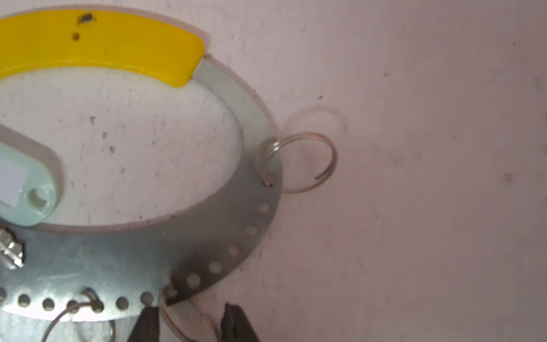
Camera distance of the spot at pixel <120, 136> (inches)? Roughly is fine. I'd say 4 inches.
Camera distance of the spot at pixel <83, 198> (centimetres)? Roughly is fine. It's about 10 centimetres away.
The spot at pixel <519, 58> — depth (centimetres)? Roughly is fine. 13 centimetres or so.
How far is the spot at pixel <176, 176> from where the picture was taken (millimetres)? It's about 104 millimetres away.
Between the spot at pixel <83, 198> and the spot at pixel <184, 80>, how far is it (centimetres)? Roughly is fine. About 5 centimetres.
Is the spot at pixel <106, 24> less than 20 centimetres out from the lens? Yes
